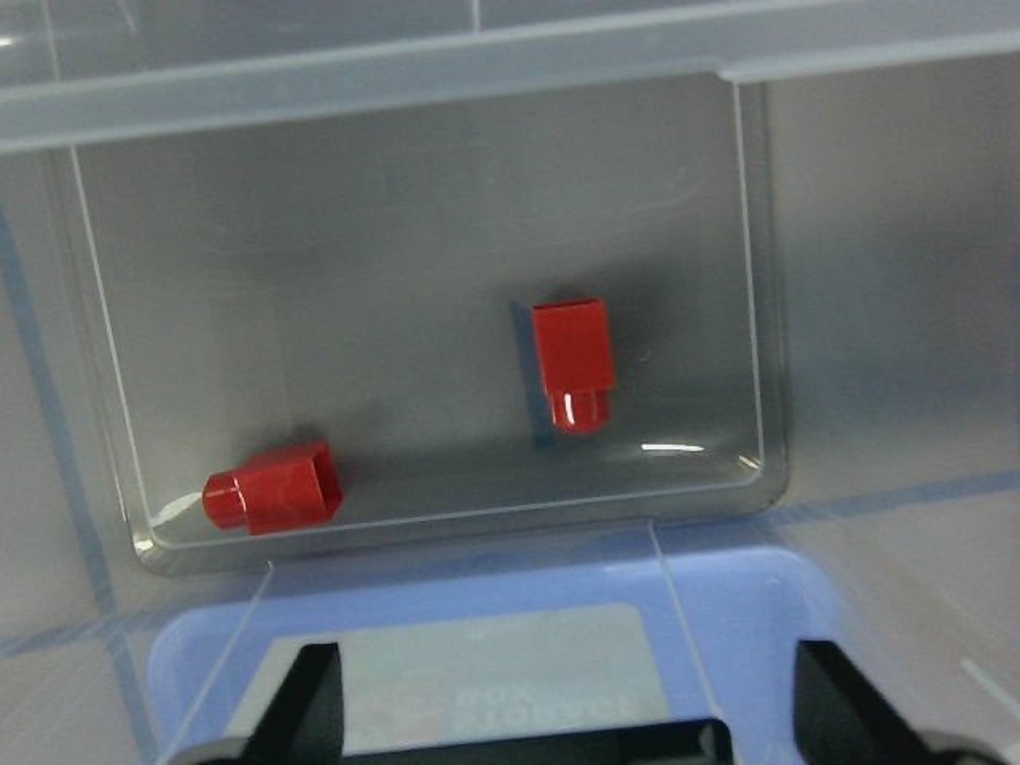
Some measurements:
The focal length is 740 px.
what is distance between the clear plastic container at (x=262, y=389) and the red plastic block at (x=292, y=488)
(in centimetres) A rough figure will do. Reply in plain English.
About 5 cm apart.

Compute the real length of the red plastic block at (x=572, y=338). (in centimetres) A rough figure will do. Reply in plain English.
Probably 6 cm.

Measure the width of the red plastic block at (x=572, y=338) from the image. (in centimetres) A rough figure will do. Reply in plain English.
roughly 3 cm

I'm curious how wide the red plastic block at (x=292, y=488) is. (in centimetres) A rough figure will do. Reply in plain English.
Best guess: 4 cm.

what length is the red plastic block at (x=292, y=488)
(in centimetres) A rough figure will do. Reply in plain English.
Best guess, 6 cm.

